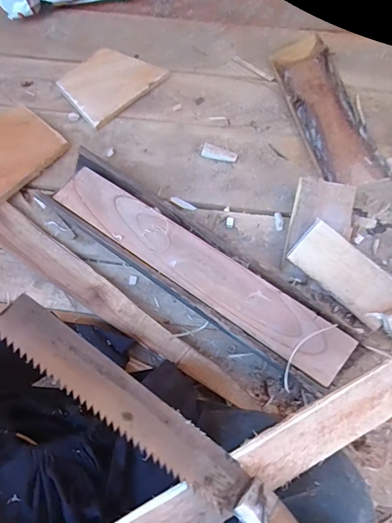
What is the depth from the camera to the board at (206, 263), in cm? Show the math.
Opposite edges: (72, 177), (342, 365)
True size across the view ≈ 38.2 cm
Size in the image = √((342 − 72)² + (365 − 177)²) = 329 px
Focal length ≈ 400 px
Depth = focal length × true size / size in the image = 400 × 38.2 / 329 = 46.4 cm
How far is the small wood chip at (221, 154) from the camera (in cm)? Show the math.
Opposite edges: (201, 148), (236, 161)
True size across the view ≈ 5.3 cm
Size in the image = √((236 − 201)² + (161 − 148)²) = 37 px
Depth = focal length × true size / size in the image = 400 × 5.3 / 37 = 57.3 cm
